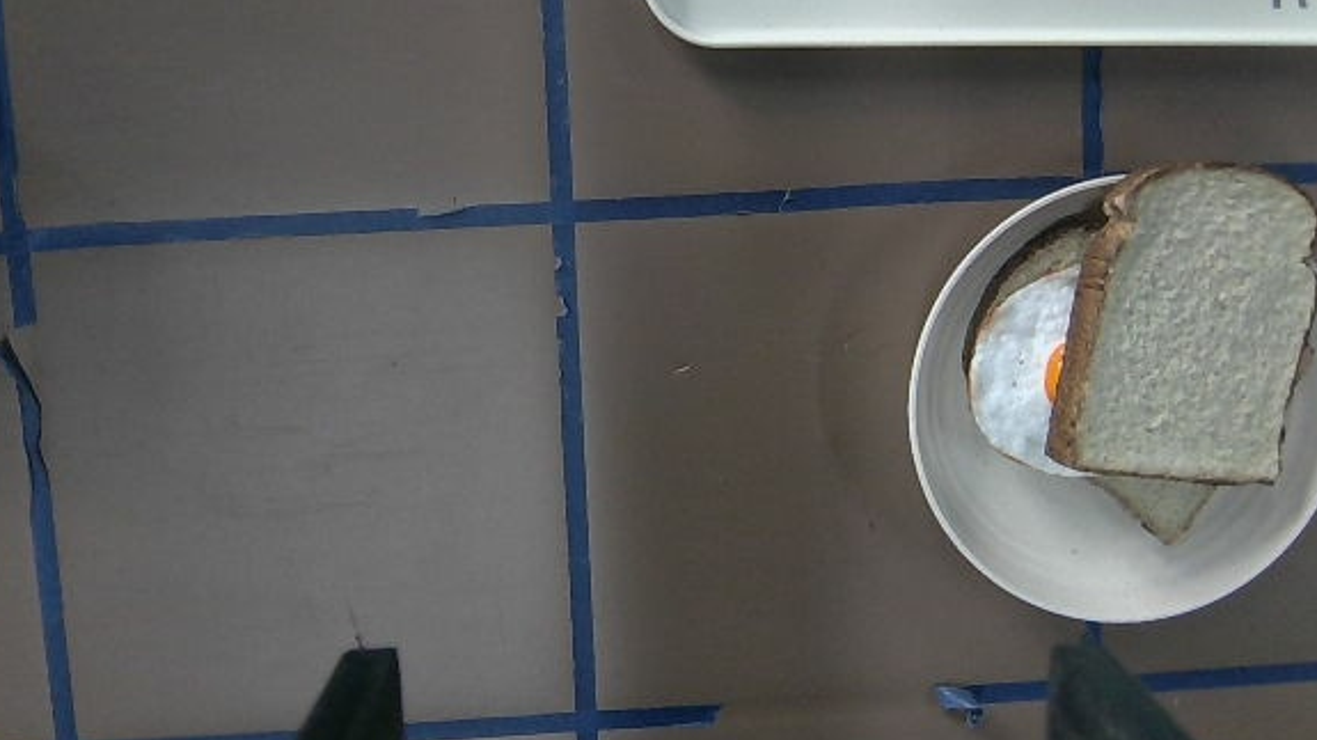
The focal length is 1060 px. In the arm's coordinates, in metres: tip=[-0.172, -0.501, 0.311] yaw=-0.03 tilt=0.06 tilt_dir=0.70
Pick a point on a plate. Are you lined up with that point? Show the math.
Plate: at (1057, 541)
Going straight down, the gripper lands at: (634, 369)
Gap right in the picture ≈ 0.196 m
Gap up in the picture ≈ -0.084 m
Picture right, in the arm's axes = (cos(yaw), sin(yaw)) = (cos(-0.03), sin(-0.03)) = (1.000, -0.030)
Picture up, in the arm's axes = (-sin(yaw), cos(yaw)) = (0.030, 1.000)
Move = gap right × picture right + gap up × picture up = 0.196 × (1.000, -0.030) + (-0.084) × (0.030, 1.000) = (0.193, -0.090) m
Goal = tip + move = (-0.172, -0.501) + (0.193, -0.090) = (0.021, -0.591) m
Length of the move = √(0.193² + (-0.090)²) = 0.213 m
Lined up (within 0.02 m)? 0.213 ≥ 0.02, so no
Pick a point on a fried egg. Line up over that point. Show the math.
Fried egg: at (1018, 363)
Going straight down, the gripper lands at: (634, 369)
Gap right in the picture ≈ 0.167 m
Gap up in the picture ≈ 0.003 m
Picture right, in the arm's axes = (cos(yaw), sin(yaw)) = (cos(-0.03), sin(-0.03)) = (1.000, -0.030)
Picture up, in the arm's axes = (-sin(yaw), cos(yaw)) = (0.030, 1.000)
Move = gap right × picture right + gap up × picture up = 0.167 × (1.000, -0.030) + 0.003 × (0.030, 1.000) = (0.167, -0.002) m
Goal = tip + move = (-0.172, -0.501) + (0.167, -0.002) = (-0.005, -0.503) m
Length of the move = √(0.167² + (-0.002)²) = 0.167 m
Lined up already (within 0.02 m)? 0.167 ≥ 0.02, so no
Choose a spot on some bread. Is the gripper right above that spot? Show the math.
Bread: at (1194, 294)
Going straight down, the gripper lands at: (634, 369)
Gap right in the picture ≈ 0.235 m
Gap up in the picture ≈ 0.033 m
Picture right, in the arm's axes = (cos(yaw), sin(yaw)) = (cos(-0.03), sin(-0.03)) = (1.000, -0.030)
Picture up, in the arm's axes = (-sin(yaw), cos(yaw)) = (0.030, 1.000)
Move = gap right × picture right + gap up × picture up = 0.235 × (1.000, -0.030) + 0.033 × (0.030, 1.000) = (0.236, 0.026) m
Goal = tip + move = (-0.172, -0.501) + (0.236, 0.026) = (0.064, -0.475) m
Length of the move = √(0.236² + 0.026²) = 0.237 m
Lined up (within 0.02 m)? 0.237 ≥ 0.02, so no
